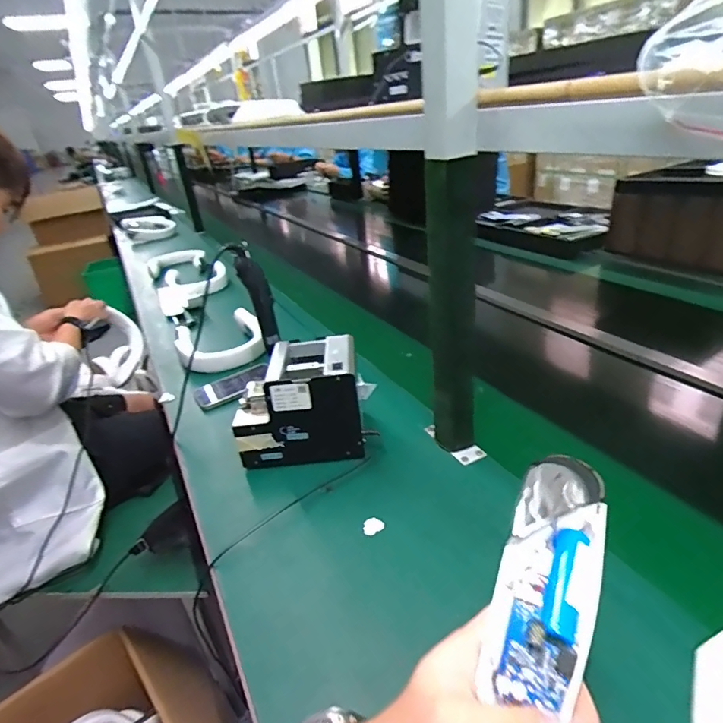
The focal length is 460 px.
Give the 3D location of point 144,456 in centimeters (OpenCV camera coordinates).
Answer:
(-51.5, 22.5, 110.3)

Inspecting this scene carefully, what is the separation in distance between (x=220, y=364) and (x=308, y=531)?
0.492 metres

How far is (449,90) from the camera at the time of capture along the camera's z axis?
47.3 cm

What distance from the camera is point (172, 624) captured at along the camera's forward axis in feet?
3.444

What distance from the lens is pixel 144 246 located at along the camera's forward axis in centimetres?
213.2

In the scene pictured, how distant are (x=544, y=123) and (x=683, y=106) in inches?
5.50

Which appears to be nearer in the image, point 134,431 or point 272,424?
point 272,424

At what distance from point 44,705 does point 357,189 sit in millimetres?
2465

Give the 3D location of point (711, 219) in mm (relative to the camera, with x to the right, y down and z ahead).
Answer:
(858, -348, 1136)

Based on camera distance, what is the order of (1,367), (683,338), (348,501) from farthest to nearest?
(683,338) → (1,367) → (348,501)

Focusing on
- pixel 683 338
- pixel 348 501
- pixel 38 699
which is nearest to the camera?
pixel 348 501

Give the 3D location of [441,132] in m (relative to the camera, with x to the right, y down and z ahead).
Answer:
(0.086, -0.245, 0.496)

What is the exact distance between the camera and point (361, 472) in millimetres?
654

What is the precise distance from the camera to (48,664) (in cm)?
92.0

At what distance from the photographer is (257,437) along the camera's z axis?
0.660 metres

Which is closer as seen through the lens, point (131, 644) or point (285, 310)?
point (131, 644)

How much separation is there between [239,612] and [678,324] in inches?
50.44

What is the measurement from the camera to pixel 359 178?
8.778 feet

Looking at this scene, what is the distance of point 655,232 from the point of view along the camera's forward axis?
4.194ft

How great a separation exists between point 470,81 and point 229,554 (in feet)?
1.912

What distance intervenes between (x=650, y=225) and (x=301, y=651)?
134.8cm

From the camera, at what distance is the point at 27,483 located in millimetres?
864

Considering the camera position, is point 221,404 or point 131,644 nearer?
point 221,404
